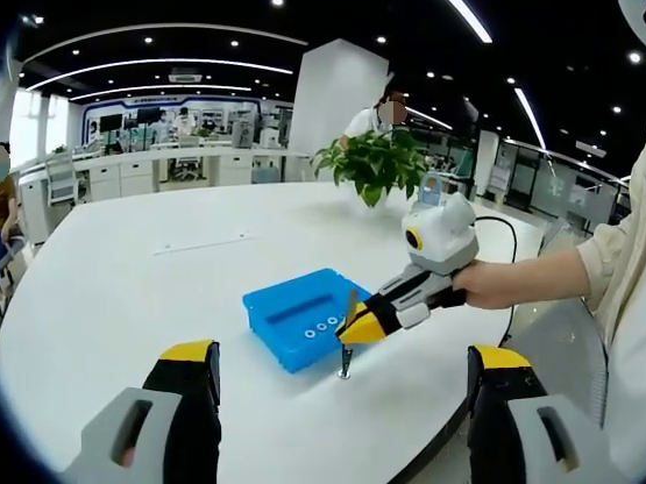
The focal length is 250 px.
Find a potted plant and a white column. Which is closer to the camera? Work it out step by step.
Potted plant: pixel (381, 163), depth ≈ 71.5 cm
White column: pixel (341, 76), depth ≈ 270.1 cm
Depths: 71.5 < 270.1
Closer: potted plant
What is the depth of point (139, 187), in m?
1.734
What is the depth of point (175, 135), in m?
3.916
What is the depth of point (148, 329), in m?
0.247
